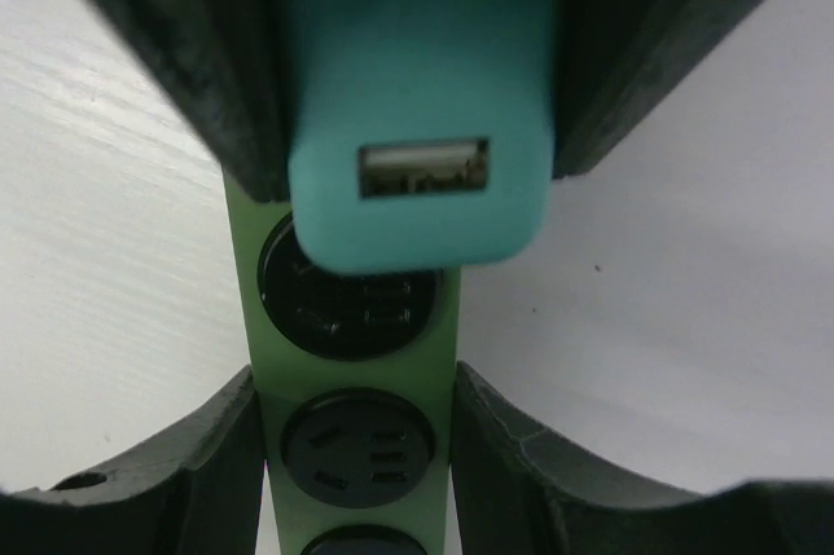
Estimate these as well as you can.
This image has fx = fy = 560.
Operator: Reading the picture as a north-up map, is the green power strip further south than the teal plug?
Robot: yes
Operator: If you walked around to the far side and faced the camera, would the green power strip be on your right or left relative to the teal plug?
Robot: right
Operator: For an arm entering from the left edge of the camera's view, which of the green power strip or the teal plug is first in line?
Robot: the green power strip
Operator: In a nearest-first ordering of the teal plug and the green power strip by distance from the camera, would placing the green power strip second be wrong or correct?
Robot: correct
